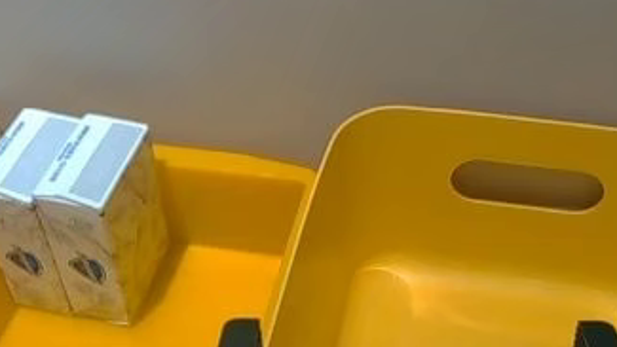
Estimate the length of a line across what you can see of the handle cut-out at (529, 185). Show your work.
Real span ≈ 8.2 cm
Opposite edges: (450, 177), (603, 194)
Apparent span = sqrt((603 - 450)^2 + (194 - 177)^2) = 154 px
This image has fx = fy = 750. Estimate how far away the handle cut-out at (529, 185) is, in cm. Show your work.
Distance from the camera = focal length * real span / apparent span = 750 * 8.2 / 154 = 39.9 cm
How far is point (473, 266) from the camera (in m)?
0.440
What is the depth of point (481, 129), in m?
0.376
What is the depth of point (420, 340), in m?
0.418
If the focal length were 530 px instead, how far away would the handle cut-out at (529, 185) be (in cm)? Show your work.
Distance from the camera = focal length * real span / apparent span = 530 * 8.2 / 154 = 28.2 cm
